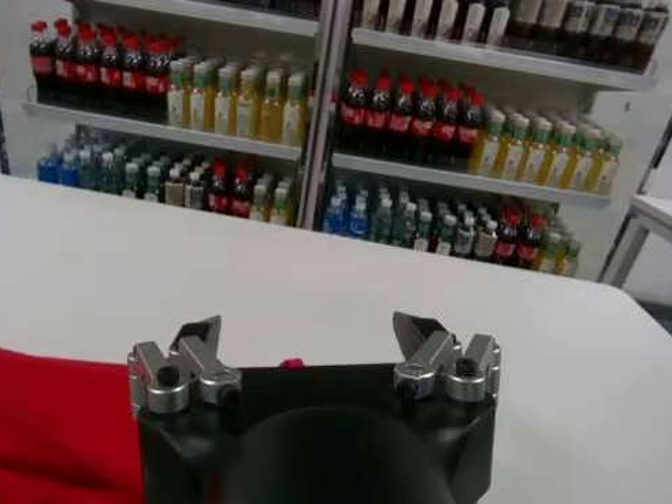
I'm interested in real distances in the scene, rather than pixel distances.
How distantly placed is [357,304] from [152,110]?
1210 millimetres

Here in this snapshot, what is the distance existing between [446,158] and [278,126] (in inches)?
21.21

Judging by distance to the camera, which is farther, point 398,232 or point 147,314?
point 398,232

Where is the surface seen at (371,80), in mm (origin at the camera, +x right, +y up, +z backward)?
(122, 593, -1579)

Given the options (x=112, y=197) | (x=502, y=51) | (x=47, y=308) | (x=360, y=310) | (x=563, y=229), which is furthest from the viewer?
(x=563, y=229)

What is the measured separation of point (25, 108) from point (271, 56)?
2.684ft

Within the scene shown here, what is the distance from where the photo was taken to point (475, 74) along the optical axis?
160.1 cm

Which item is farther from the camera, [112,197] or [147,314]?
[112,197]

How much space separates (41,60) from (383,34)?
1038 millimetres

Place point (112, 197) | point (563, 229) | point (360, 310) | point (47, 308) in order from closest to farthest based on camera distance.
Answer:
point (47, 308) → point (360, 310) → point (112, 197) → point (563, 229)

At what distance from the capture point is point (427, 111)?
1386 millimetres

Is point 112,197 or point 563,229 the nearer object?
point 112,197

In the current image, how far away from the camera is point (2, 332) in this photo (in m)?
0.372

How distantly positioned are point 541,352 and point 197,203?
1.248 m

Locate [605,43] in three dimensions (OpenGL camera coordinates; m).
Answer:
(0.762, 0.590, -1.311)

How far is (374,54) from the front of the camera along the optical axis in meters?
1.549

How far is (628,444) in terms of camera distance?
0.388 m

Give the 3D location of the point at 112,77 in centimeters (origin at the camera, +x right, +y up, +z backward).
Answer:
(-68.3, 53.3, -136.0)

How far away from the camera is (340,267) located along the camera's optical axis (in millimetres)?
577

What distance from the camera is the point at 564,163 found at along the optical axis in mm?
1417

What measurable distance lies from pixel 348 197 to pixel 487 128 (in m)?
0.505

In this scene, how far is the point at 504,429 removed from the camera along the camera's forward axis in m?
0.379

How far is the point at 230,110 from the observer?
139.1cm
